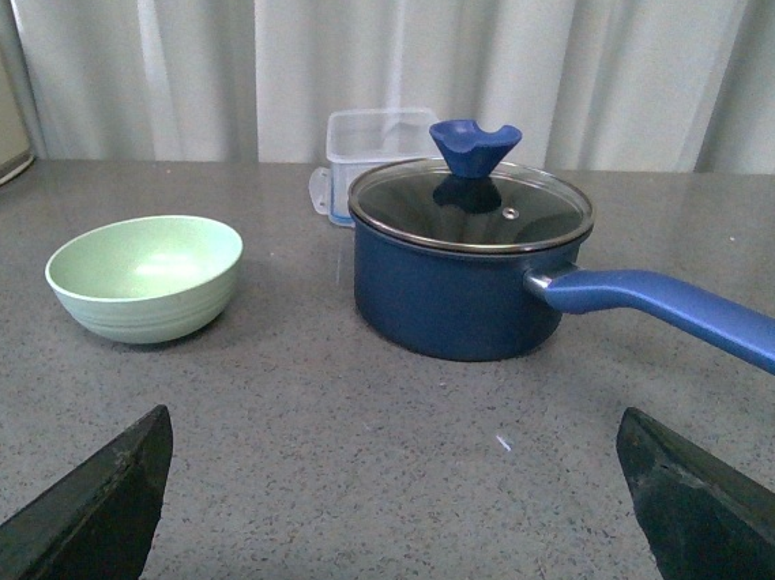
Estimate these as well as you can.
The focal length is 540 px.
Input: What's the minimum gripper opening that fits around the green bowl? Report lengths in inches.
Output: 4.9 inches
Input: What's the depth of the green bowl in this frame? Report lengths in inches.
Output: The depth is 17.3 inches.
